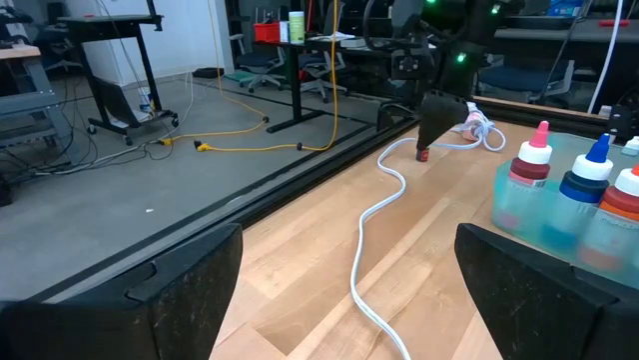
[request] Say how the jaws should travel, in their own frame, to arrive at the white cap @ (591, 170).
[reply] right by 23.7 centimetres, down by 3.3 centimetres, forward by 18.5 centimetres
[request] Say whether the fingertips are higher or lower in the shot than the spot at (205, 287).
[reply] higher
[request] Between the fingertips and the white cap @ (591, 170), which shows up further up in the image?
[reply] the white cap @ (591, 170)
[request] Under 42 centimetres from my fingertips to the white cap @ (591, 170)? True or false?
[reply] true
